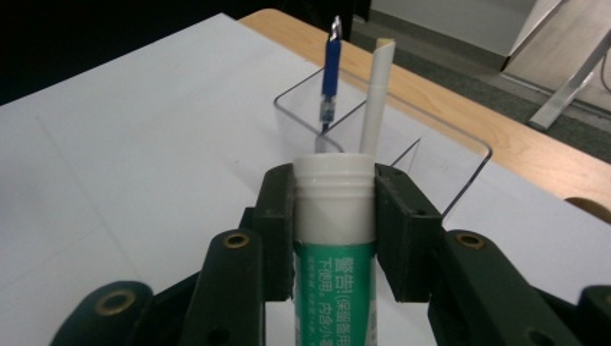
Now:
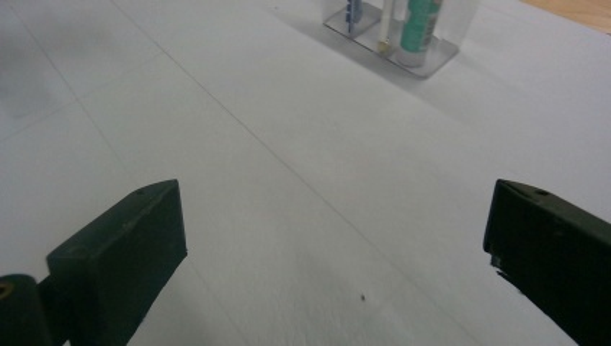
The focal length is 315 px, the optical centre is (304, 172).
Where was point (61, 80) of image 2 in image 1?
out of view
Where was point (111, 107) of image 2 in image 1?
[23, 315]
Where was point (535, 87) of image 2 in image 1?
hidden
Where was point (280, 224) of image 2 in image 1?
out of view
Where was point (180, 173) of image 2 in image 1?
out of view
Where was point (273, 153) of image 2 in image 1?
out of view
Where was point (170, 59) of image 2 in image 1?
[109, 236]
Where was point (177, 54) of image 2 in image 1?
[119, 227]
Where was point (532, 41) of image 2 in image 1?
[513, 219]
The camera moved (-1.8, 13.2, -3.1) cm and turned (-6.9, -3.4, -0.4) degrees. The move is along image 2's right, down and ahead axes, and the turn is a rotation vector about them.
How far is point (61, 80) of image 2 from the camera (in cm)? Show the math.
In image 1: out of view, so can't triangulate
Estimated depth: about 30.4 cm
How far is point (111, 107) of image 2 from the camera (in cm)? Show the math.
In image 1: (23, 315)
Lens distortion: small
Without the rotation = (23, 315) rotated by (6.9, 3.4, 0.4) degrees = (65, 264)
Parallax in y = 264 - 107 = 157 px
Pixels from centre = 264 - 172 = 92 px
Depth = (focal length * move down - pixels from centre * move ahead) / parallax = (315 * 13.2 - 92 * (-3.1)) / 157 = (4158 - (-285.2)) / 157 = 4443.2 / 157 = 28.3 cm
